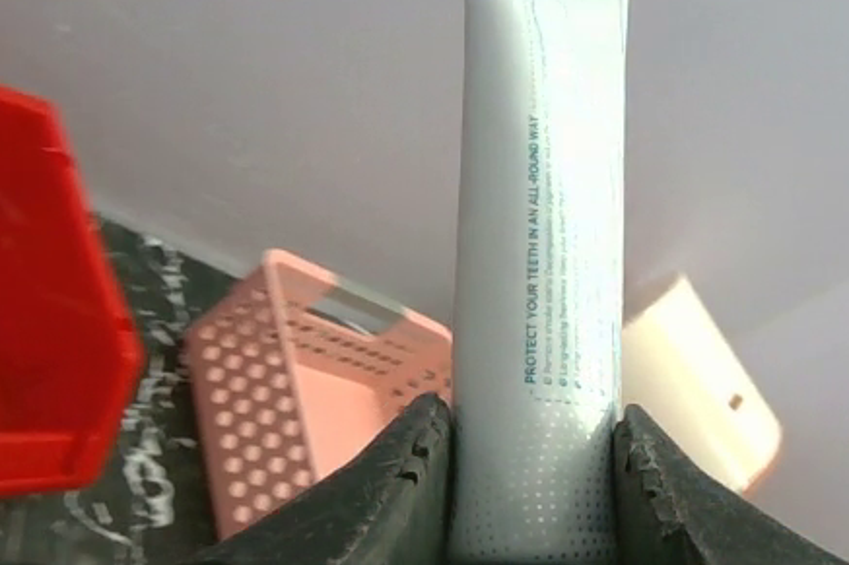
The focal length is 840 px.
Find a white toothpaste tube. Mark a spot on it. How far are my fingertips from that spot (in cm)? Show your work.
Where the fingertips would meet: pixel (530, 421), depth ≈ 14.9 cm
White toothpaste tube: pixel (539, 210), depth ≈ 15.3 cm
Forward = object depth - fingertip depth = 15.3 - 14.9 = 0.4 cm
Right of the fingertips ≈ 0.1 cm
Down from the fingertips ≈ -3.8 cm
Total distance = √(forward² + right² + down²) = √(0.4² + 0.1² + (-3.8)²) = 3.8 cm
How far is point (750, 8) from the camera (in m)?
0.581
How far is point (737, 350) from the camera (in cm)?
97.3
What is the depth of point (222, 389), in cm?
49.2
